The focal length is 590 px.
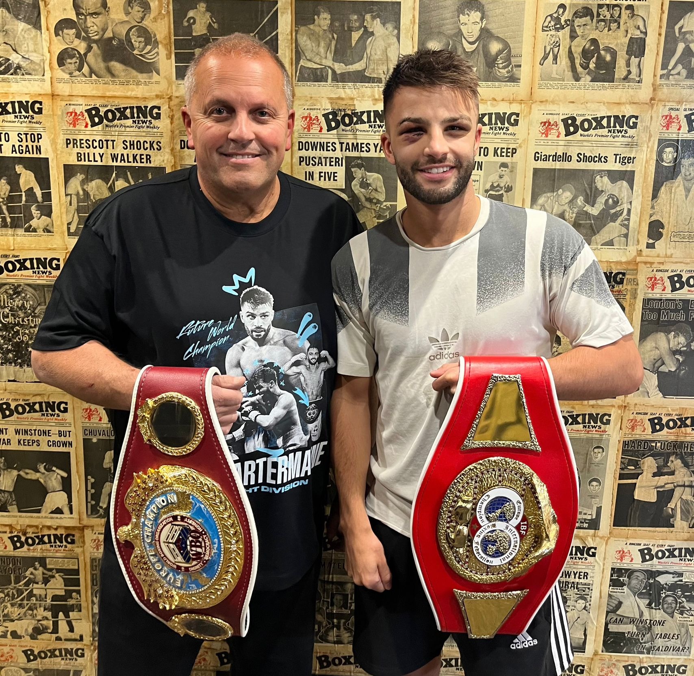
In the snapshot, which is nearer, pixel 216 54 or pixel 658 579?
pixel 216 54

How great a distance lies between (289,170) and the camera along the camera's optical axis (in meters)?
1.54

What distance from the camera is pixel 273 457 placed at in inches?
48.9

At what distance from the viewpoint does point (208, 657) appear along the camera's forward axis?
1800 millimetres

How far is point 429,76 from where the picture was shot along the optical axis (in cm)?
112

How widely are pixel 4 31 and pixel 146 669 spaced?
61.0 inches

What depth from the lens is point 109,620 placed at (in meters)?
1.28

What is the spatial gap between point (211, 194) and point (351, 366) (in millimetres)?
465

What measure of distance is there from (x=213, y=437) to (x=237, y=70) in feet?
2.30

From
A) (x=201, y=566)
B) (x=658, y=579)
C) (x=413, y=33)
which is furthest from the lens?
(x=658, y=579)

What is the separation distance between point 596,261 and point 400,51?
0.72 m

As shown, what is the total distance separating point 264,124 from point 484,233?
49cm

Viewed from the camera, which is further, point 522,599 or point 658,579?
point 658,579

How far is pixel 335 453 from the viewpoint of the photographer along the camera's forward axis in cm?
131

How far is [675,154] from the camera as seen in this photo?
1503 mm

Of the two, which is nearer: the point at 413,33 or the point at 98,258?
the point at 98,258

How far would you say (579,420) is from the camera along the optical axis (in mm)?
1642

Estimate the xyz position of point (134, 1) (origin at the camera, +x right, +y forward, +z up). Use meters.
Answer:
(-0.52, 1.45, 0.82)

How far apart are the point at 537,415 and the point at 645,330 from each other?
0.71m

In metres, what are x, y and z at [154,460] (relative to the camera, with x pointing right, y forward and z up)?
(-0.36, 1.10, -0.23)

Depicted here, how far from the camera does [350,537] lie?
128cm

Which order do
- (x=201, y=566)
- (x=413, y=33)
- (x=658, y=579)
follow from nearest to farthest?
(x=201, y=566), (x=413, y=33), (x=658, y=579)

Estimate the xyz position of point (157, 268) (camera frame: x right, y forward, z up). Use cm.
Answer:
(-38, 120, 14)
